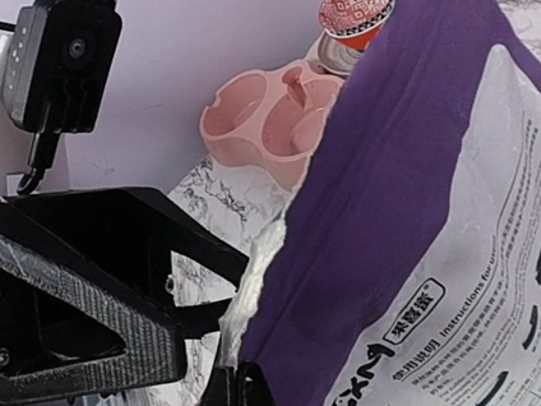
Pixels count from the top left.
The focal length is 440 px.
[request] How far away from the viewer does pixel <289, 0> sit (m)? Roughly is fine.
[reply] 0.68
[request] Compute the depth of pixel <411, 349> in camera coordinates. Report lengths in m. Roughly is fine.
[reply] 0.13
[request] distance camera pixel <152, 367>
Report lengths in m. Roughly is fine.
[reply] 0.10
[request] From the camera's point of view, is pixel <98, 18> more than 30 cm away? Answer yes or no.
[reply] No.
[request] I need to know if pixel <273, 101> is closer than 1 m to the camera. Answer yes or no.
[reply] Yes.
